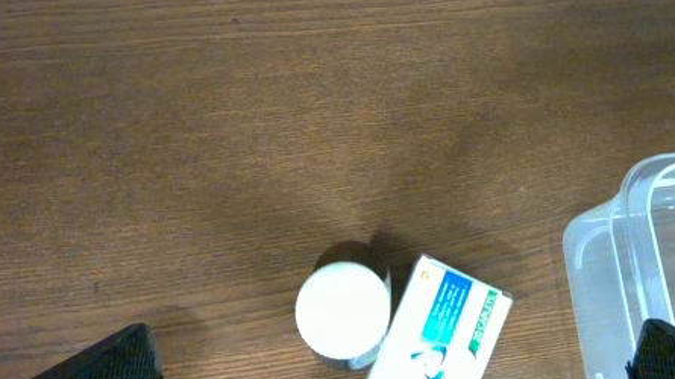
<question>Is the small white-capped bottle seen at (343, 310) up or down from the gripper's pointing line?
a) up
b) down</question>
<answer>b) down</answer>
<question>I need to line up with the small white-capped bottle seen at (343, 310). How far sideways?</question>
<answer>left: 17 mm</answer>
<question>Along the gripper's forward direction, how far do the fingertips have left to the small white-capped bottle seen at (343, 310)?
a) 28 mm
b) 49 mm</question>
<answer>b) 49 mm</answer>
